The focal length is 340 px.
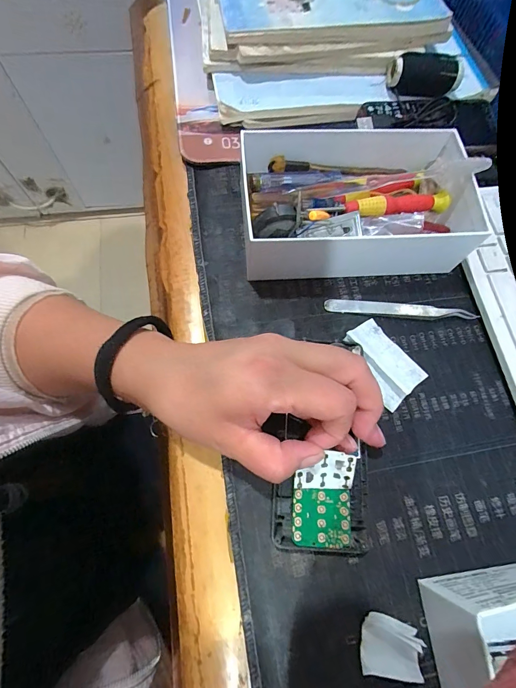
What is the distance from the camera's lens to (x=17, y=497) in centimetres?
21.9

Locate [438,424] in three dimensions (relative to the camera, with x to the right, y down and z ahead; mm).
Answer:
(127, 56, 242)

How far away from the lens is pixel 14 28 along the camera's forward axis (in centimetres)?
67.4

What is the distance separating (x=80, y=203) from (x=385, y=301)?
45.33 inches

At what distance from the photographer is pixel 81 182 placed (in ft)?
3.392

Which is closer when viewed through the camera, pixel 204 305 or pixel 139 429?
pixel 204 305

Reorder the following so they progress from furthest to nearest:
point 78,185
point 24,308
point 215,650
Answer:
point 78,185 > point 24,308 > point 215,650

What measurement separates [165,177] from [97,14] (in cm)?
65.8

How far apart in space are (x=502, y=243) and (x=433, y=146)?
9.7 centimetres

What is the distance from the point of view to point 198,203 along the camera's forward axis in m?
0.294

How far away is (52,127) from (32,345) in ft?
3.110

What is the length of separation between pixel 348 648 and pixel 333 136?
0.339 meters

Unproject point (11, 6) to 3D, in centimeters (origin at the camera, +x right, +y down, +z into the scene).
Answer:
(-45.7, -62.6, 63.8)

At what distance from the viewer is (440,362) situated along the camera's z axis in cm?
25.8

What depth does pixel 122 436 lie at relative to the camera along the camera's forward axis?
16.30 inches

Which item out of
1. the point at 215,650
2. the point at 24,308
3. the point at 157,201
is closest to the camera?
the point at 215,650

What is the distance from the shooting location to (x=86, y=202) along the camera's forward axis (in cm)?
110.5

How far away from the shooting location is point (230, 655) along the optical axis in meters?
0.196

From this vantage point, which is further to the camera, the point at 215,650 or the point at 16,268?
the point at 16,268

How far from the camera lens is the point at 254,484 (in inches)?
8.76

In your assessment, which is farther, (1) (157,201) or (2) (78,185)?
(2) (78,185)

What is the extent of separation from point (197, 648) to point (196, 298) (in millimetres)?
223

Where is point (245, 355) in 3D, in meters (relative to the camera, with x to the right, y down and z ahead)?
(-0.007, 0.006, 0.179)
